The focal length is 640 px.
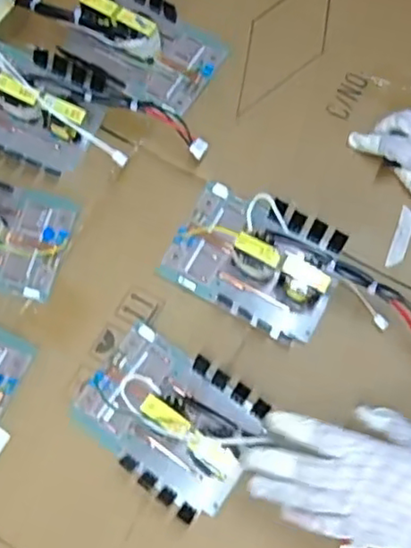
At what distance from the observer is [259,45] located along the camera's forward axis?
73.1 cm

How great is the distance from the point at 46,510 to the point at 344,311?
33.7cm

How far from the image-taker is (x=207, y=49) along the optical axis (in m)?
0.707

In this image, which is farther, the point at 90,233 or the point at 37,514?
the point at 90,233

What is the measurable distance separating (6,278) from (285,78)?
0.377m

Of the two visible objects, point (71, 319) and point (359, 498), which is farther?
point (71, 319)

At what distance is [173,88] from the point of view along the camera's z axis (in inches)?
27.79

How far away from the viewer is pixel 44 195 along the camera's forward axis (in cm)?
67.4

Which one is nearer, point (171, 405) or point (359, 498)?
point (359, 498)

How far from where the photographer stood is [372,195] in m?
0.676

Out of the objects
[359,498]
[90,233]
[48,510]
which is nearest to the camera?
[359,498]

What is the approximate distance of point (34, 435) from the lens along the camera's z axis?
621mm

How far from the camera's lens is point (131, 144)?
2.286 ft

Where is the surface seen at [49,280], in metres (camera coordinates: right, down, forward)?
(-0.158, 0.006, 0.653)

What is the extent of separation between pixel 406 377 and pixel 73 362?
32.5 cm

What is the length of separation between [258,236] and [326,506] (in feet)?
0.802

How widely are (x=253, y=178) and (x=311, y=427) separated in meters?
0.292

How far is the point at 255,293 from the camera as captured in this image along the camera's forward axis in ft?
2.070

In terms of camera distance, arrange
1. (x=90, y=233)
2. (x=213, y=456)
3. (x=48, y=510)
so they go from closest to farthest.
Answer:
1. (x=213, y=456)
2. (x=48, y=510)
3. (x=90, y=233)

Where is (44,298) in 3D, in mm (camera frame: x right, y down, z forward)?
(-163, 24, 651)

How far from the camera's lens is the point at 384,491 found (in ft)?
1.514

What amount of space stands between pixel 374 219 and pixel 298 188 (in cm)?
8.6

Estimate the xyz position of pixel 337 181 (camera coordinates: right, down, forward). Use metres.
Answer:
(0.140, -0.099, 0.681)
